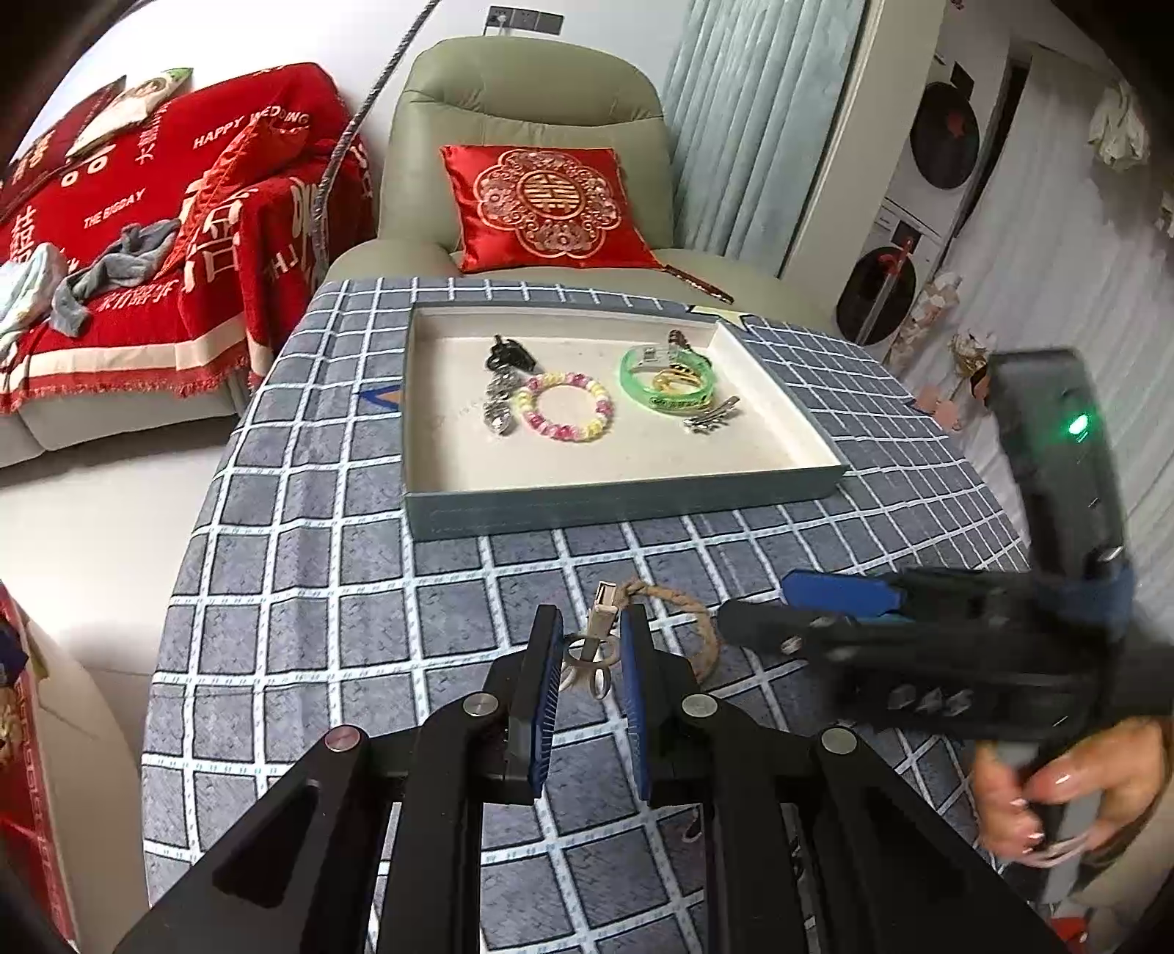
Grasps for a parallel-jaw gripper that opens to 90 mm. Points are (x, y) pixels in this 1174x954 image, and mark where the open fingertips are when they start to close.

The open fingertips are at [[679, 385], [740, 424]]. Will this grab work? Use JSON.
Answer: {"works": true}

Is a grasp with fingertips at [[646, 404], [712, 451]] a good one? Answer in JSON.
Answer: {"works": false, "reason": "finger_hits_object"}

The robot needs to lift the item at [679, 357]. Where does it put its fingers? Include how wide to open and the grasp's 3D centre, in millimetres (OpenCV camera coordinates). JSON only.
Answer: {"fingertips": [[638, 409], [715, 387]], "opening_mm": 89, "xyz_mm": [67, -80, 337]}

